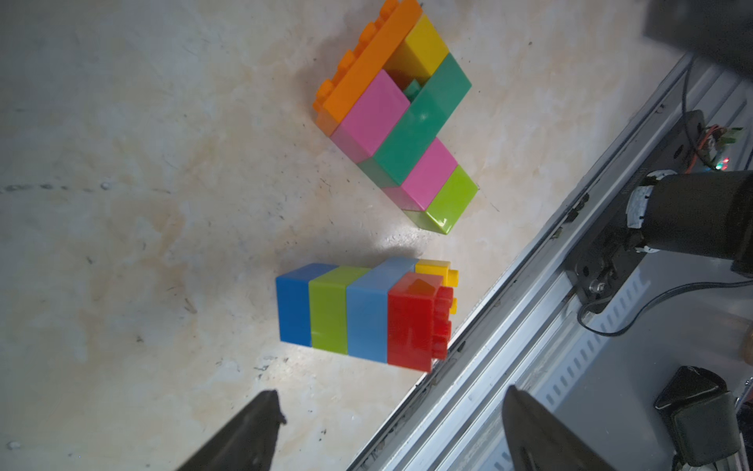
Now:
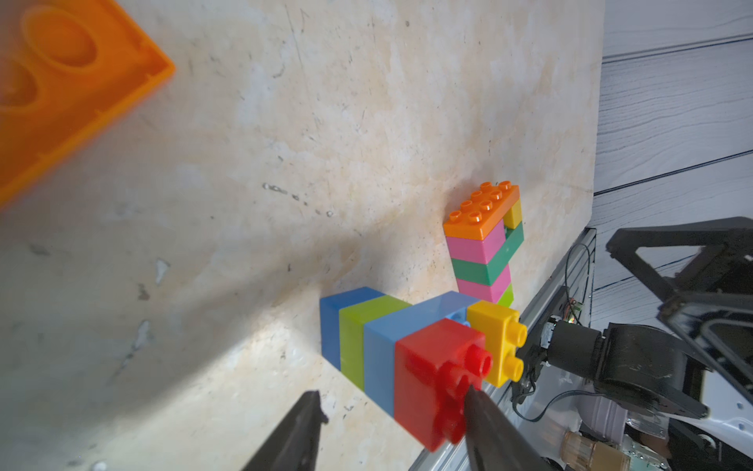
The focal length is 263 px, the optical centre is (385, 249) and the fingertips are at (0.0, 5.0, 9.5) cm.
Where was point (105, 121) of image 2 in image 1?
out of view
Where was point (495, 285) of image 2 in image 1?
[413, 181]
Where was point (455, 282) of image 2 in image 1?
[381, 193]
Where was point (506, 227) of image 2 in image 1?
[405, 79]
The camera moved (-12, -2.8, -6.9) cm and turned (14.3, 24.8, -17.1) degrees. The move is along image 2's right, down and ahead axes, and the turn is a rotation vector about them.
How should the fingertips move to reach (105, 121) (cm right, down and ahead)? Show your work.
Match in image 1: out of view, so can't triangulate
Estimated depth ≈ 6.9 cm
Right of the camera ≈ -7.4 cm
Down from the camera ≈ -3.2 cm
Offset = (right, down, depth) - fingertips = (-7.4, -3.2, 6.9) - (0.0, 5.0, 9.5) = (-7.4, -8.2, -2.6) cm
Between the fingers? no
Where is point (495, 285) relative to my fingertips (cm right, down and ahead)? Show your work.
Match in image 1: (413, 181)
Lens distortion: small
With the camera's turn undone = (413, 181) rotated by (-14.3, -24.8, 17.1) degrees = (307, 241)
Shift in x = 307 - 495 = -188 px
Pixels from centre = 307 - 385 = -78 px
Depth = (focal length * move right - pixels from centre * move ahead) / shift = (263 * (-12) - (-78) * (-6.9)) / (-188) = (-3156 - 538.2) / (-188) = -3694.2 / (-188) = 19.6 cm
Right of the camera ≈ 8.2 cm
Down from the camera ≈ 2.5 cm
Offset = (right, down, depth) - fingertips = (8.2, 2.5, 19.6) - (0.0, 5.0, 9.5) = (8.2, -2.5, 10.1) cm
Between the fingers? no
